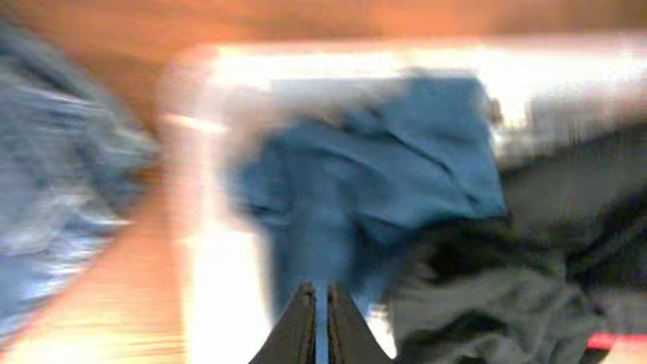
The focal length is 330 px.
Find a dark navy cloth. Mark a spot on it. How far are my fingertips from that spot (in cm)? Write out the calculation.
Where the fingertips would meet: pixel (321, 299), depth ≈ 9.5 cm
Dark navy cloth: pixel (345, 186), depth ≈ 26.1 cm
Ahead = object depth - fingertip depth = 26.1 - 9.5 = 16.6 cm
Right of the fingertips ≈ 1.7 cm
Down from the fingertips ≈ -3.1 cm
Straight-line distance = √(ahead² + right² + down²) = √(16.6² + 1.7² + (-3.1)²) = 17.0 cm
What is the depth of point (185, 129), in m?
0.300
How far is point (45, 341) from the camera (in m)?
0.295
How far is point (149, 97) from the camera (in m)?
0.296
